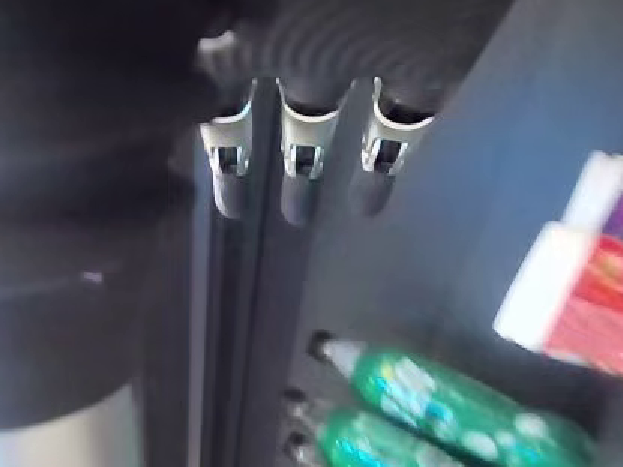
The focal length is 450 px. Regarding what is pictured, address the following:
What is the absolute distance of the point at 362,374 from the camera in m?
0.355

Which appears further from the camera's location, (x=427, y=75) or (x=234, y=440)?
(x=234, y=440)

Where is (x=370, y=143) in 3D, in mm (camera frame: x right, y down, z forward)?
(17, -27, 147)

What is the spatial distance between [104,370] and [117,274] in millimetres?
17

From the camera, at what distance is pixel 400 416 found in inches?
13.69

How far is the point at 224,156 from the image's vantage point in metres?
0.152

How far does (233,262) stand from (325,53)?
37.6cm

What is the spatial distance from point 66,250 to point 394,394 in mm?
330

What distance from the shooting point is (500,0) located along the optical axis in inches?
2.98

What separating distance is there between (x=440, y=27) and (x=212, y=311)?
15.82 inches

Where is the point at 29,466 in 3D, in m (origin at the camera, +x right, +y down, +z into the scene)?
(-0.044, 0.036, 0.062)

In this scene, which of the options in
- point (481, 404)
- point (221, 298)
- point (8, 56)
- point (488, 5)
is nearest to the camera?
point (8, 56)

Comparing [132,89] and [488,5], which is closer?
[132,89]

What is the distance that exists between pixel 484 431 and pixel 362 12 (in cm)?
32.3

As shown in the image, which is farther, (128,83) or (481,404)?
(481,404)

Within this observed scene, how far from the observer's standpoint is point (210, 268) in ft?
1.384

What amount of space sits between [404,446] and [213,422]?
267 millimetres

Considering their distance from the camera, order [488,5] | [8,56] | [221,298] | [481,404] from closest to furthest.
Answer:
1. [8,56]
2. [488,5]
3. [481,404]
4. [221,298]

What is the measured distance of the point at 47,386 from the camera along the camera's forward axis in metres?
0.058

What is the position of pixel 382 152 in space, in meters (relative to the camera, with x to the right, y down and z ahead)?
(0.020, -0.024, 0.148)

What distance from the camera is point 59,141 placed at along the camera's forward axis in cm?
4.7

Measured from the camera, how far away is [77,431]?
0.063 m

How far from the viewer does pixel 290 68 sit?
77 millimetres
